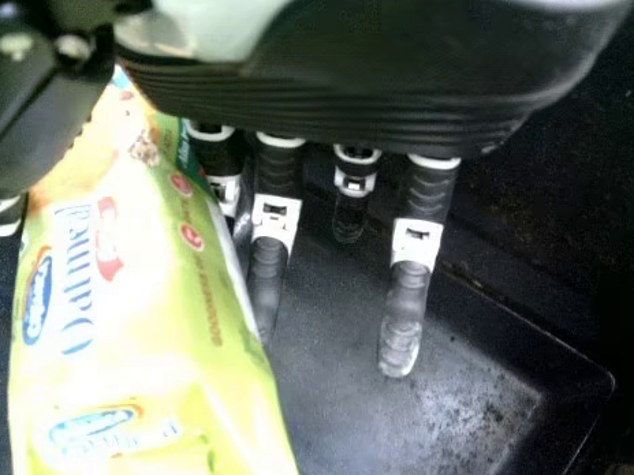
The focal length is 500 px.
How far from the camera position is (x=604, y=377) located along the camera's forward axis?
0.24 metres

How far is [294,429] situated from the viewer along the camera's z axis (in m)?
0.30

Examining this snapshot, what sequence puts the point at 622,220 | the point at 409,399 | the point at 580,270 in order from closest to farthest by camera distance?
the point at 622,220 < the point at 580,270 < the point at 409,399

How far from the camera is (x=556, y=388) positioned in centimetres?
26.0

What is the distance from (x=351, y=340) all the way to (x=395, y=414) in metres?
0.05

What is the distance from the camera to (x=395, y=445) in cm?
27.9

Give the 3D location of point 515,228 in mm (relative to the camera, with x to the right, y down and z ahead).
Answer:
(91, -4, 219)

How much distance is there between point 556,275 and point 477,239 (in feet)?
0.15

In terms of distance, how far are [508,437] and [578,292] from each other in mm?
100

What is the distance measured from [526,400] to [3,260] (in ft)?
1.01

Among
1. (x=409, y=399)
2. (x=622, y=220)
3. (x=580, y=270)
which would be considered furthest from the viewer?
(x=409, y=399)

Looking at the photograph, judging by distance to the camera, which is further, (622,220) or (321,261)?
(321,261)

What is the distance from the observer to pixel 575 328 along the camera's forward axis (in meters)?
0.24

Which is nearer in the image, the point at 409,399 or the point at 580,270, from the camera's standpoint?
the point at 580,270

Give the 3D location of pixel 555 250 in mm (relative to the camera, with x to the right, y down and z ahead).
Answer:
(106, 6, 207)

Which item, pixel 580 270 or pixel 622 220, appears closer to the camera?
pixel 622 220

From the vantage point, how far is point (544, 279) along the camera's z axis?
229 mm

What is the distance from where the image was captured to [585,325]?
23.2 cm

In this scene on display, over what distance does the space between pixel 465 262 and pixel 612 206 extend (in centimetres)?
11.9

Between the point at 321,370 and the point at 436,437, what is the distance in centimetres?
8.3

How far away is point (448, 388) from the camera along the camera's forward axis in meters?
0.28

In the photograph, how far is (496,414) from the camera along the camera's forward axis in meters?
0.27

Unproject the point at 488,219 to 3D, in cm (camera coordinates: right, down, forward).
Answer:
(8.2, -0.9, 23.0)
